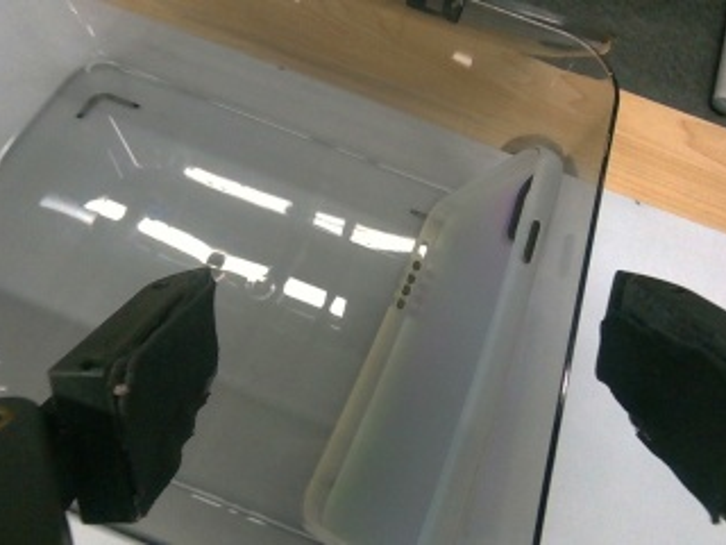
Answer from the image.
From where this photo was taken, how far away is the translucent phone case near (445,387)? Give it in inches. 8.1in
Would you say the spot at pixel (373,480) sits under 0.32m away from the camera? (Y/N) Y
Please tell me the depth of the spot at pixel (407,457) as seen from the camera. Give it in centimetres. 19.3cm
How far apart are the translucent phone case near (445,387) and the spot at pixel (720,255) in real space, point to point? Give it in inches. 6.4in
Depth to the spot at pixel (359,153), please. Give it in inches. 9.6in
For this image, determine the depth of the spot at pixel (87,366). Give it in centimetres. 6.3cm
